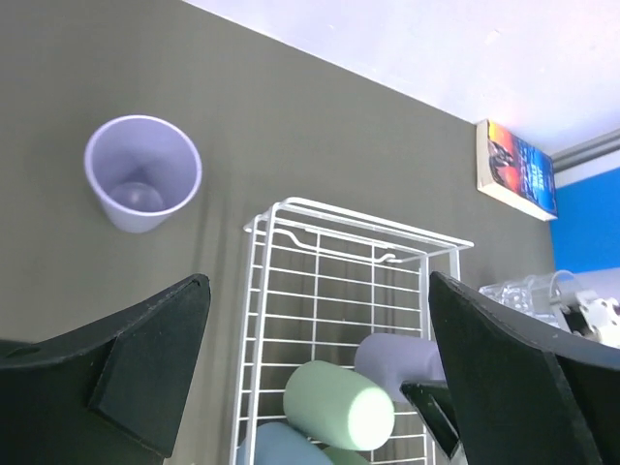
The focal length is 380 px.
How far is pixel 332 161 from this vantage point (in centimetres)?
56.1

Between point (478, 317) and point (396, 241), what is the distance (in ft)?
1.607

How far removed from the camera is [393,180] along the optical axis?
612 mm

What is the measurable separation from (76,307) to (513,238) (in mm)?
724

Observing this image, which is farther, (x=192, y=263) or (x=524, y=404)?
(x=192, y=263)

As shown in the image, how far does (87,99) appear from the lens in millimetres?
417

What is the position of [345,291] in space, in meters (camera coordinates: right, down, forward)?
(0.042, 0.080, 0.523)

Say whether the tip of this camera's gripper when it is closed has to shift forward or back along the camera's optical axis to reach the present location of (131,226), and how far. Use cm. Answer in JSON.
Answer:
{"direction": "forward", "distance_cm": 21.5}

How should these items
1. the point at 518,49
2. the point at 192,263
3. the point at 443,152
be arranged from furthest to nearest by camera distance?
the point at 443,152, the point at 518,49, the point at 192,263

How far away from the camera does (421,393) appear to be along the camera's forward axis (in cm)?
35.8

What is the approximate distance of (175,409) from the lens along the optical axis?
0.381 feet

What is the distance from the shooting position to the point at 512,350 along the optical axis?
8.3 cm

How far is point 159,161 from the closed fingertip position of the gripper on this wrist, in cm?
28.9

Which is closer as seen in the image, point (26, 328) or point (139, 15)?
point (26, 328)

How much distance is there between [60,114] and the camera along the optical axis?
0.401 m

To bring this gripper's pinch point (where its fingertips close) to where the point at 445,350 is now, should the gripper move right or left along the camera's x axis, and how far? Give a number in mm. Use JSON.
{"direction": "right", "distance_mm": 43}

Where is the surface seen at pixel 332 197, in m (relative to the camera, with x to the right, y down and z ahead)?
(0.026, -0.052, 0.547)

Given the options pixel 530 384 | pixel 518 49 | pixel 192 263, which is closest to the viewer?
pixel 530 384

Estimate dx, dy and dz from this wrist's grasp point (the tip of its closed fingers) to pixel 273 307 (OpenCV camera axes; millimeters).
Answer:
(-52, 73, 319)

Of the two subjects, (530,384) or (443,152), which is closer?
(530,384)

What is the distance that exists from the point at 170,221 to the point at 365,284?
0.903 feet

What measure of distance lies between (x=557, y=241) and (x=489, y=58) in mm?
438

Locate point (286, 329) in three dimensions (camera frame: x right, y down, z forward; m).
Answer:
(-0.036, 0.120, 0.470)

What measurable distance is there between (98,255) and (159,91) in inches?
8.30

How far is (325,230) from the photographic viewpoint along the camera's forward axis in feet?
1.544

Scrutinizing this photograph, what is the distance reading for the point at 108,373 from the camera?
8.0 cm

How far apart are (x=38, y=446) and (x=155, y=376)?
38 millimetres
